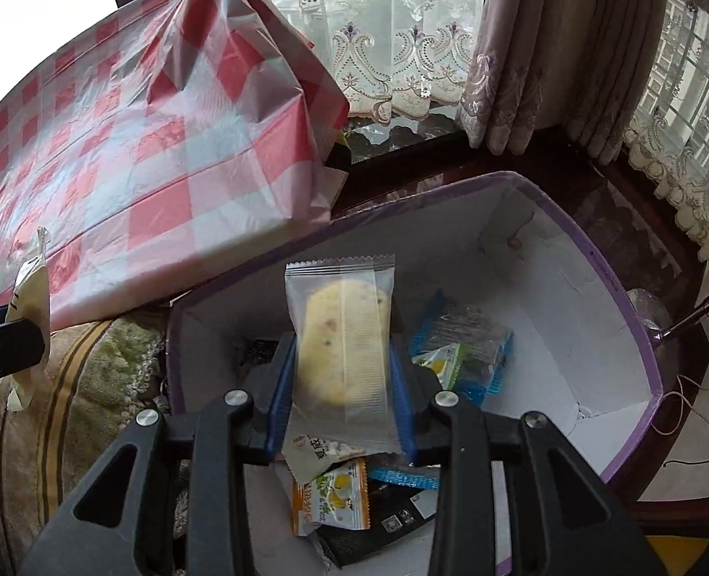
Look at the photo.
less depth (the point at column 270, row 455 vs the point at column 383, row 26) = the point at column 270, row 455
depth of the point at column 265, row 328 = 11 inches
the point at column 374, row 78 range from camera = 31 inches
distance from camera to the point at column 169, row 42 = 9 inches
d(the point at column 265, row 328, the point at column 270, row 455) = 8 inches
